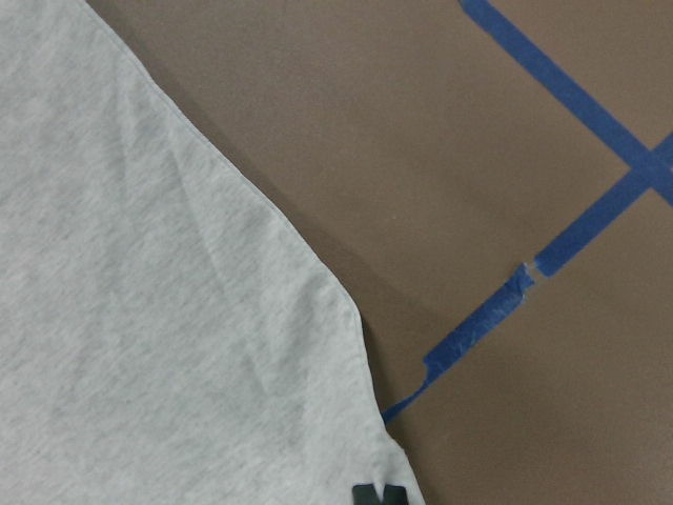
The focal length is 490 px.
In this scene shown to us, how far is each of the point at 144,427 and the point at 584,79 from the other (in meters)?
0.239

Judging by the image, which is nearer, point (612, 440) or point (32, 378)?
point (612, 440)

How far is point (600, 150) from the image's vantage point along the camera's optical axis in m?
0.197

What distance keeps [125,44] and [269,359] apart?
0.537 ft

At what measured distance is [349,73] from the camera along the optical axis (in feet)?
0.708

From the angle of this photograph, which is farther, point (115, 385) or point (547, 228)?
point (115, 385)

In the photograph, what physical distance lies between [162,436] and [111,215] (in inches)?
4.03

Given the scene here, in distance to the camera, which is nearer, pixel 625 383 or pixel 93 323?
pixel 625 383

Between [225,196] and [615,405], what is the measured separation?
0.181 meters

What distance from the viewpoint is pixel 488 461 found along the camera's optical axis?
0.193m

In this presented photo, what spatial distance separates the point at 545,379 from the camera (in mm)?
192

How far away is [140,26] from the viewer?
0.234 m

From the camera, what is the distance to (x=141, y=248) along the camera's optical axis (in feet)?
0.728

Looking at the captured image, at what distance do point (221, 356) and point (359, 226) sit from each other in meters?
0.082

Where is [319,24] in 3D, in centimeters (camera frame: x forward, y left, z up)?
(22.0, 0.8, 10.2)

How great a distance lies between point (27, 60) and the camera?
0.240 meters

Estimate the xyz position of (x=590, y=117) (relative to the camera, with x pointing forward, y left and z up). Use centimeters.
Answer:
(19.8, -10.3, 5.5)

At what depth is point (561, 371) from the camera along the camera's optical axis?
192 millimetres

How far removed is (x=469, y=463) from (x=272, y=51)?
196 millimetres

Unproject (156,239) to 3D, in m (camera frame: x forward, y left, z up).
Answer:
(0.221, 0.083, 0.005)

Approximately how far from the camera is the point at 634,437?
18.6 cm
